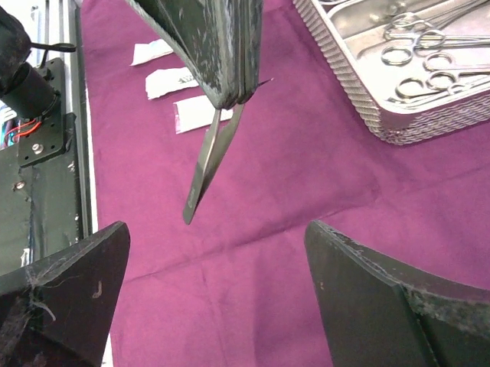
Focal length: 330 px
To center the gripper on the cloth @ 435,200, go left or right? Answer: right
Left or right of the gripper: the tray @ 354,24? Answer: right
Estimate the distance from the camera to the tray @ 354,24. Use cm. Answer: 39.2 cm
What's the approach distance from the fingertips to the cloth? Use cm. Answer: 9.7 cm
